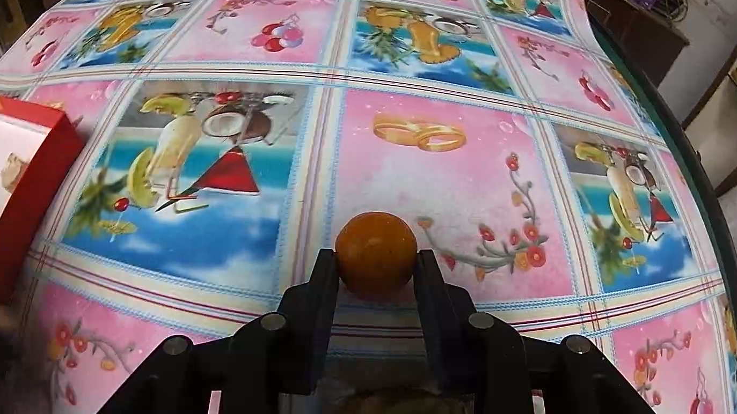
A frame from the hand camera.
the brown fruit @ [375, 249] how wide
A: 9 millimeters B: 28 millimeters C: 16 millimeters D: 5 millimeters
B: 28 millimeters
Is the patterned cloth or the brown fruit @ [375, 249] the nearer one?
A: the patterned cloth B: the brown fruit
B: the brown fruit
